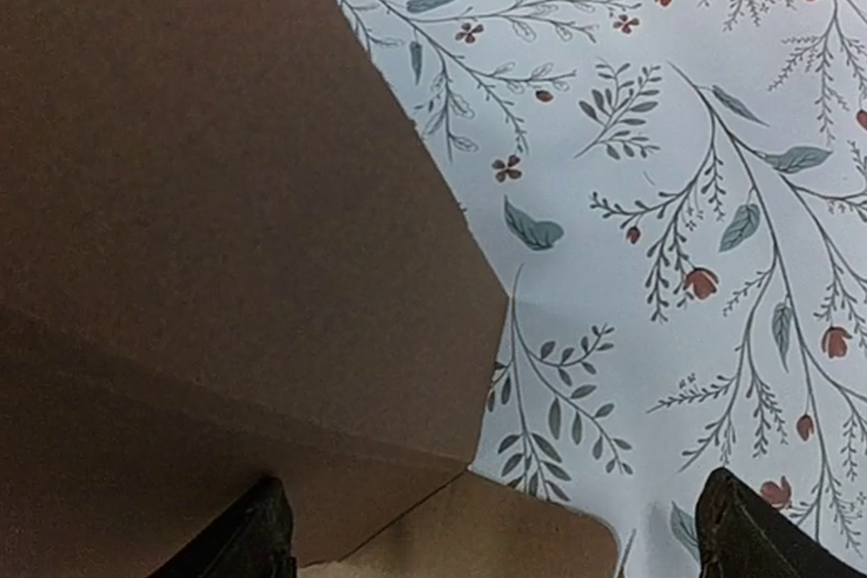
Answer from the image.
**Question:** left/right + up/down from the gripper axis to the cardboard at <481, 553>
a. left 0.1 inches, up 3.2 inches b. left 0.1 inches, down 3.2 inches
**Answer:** b.

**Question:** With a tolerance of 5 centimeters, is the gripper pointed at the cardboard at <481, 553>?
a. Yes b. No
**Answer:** b.

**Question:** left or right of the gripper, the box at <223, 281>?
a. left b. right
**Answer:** a.

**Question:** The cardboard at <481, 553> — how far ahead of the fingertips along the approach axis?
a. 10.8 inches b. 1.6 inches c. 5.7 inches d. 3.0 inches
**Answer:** b.

